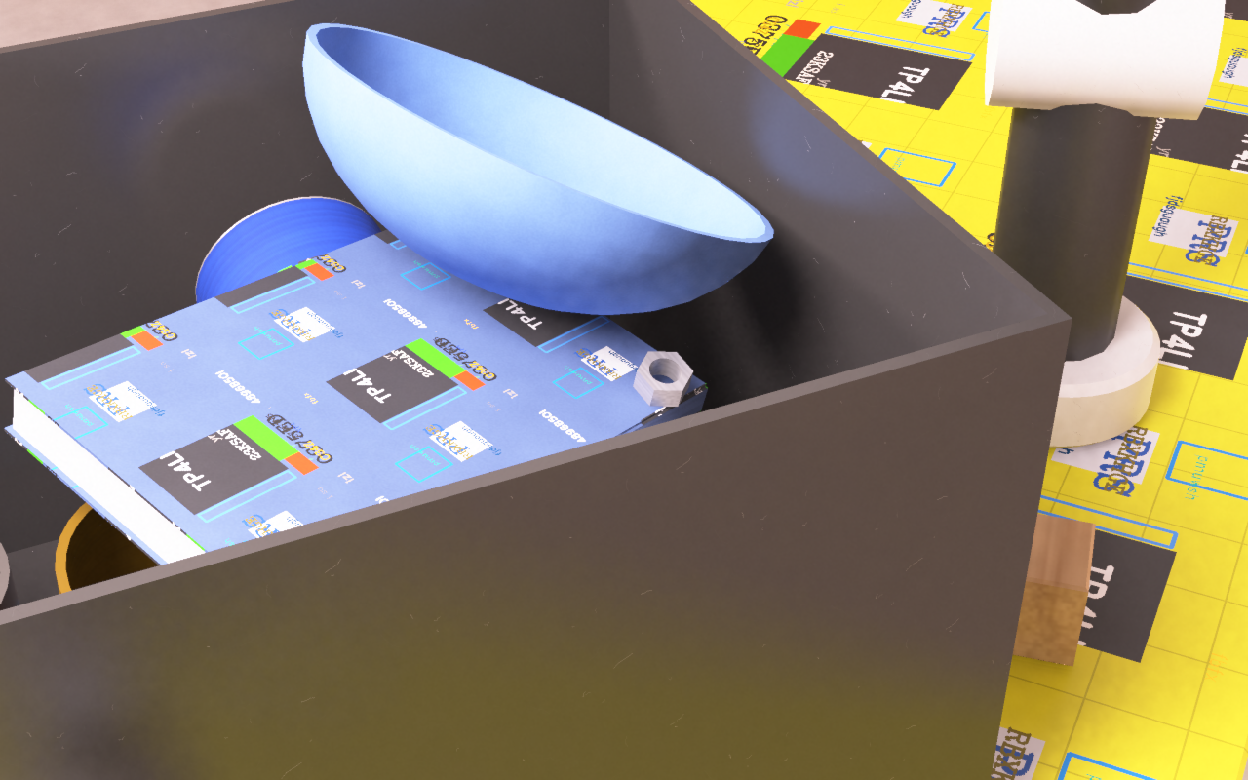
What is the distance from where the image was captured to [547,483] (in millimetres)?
447

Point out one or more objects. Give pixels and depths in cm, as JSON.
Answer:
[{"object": "nut", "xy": [667, 369], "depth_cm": 58.5}]

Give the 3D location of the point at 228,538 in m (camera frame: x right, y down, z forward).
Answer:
(-0.107, 0.040, 0.489)

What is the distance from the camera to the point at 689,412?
59.5 centimetres

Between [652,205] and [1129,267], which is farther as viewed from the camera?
[1129,267]

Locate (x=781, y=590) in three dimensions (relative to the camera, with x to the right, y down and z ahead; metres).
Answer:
(0.044, 0.056, 0.508)

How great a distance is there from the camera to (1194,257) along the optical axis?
3.085 ft

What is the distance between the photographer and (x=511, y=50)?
2.362 ft

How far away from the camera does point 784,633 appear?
519 mm

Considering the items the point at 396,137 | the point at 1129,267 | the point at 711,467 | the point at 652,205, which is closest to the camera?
the point at 711,467

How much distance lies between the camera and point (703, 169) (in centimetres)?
68.5

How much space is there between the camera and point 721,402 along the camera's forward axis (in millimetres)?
726

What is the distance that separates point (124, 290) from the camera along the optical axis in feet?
2.308

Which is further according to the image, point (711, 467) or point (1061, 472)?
point (1061, 472)

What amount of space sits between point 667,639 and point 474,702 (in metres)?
0.057

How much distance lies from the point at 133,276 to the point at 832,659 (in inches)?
12.87

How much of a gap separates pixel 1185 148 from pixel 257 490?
699 millimetres

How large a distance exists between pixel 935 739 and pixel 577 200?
211 millimetres
